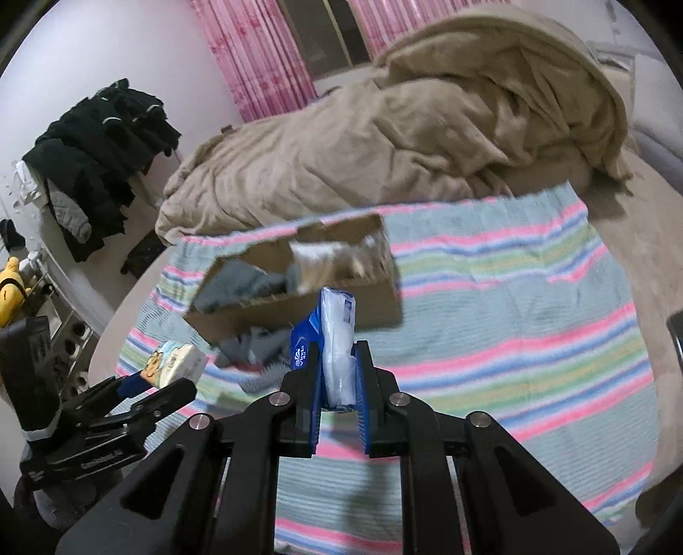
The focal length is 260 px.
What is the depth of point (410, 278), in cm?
30.4
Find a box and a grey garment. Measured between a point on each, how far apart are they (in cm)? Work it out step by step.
Box: pixel (378, 305), depth ~ 24.9 cm
Grey garment: pixel (257, 347), depth ~ 24.7 cm
Gap across the image ~ 12.6 cm
Depth gap = 24.9 - 24.7 = 0.2 cm
Total distance = sqrt(gap across the image**2 + depth gap**2) = sqrt(12.6**2 + 0.2**2) = 12.6 cm
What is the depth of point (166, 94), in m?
1.55
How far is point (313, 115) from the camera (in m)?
0.57
